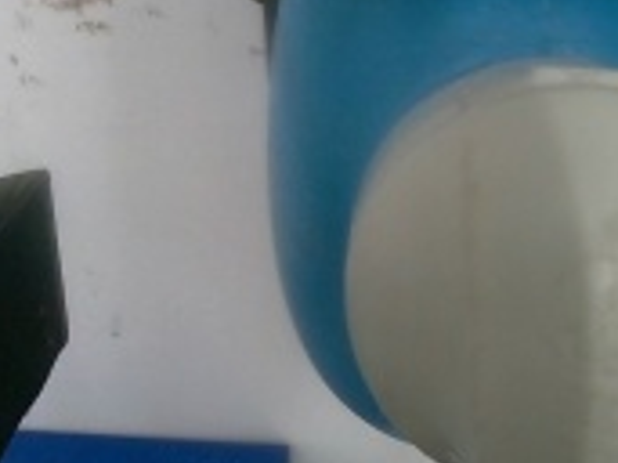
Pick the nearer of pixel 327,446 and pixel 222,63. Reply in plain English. Closer: pixel 222,63
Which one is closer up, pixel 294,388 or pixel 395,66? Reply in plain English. Pixel 395,66 is nearer the lens.
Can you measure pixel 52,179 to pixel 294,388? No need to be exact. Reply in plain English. Around 14 cm.
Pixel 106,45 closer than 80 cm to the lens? Yep.
